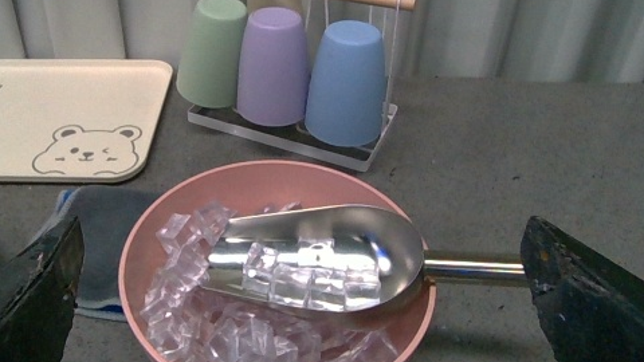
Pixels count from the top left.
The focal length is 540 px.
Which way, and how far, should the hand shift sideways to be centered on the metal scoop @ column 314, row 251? 3.6 cm to the right
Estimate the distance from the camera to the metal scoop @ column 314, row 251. approx. 35.9 cm
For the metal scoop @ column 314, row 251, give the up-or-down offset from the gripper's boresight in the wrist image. 19.2 cm down
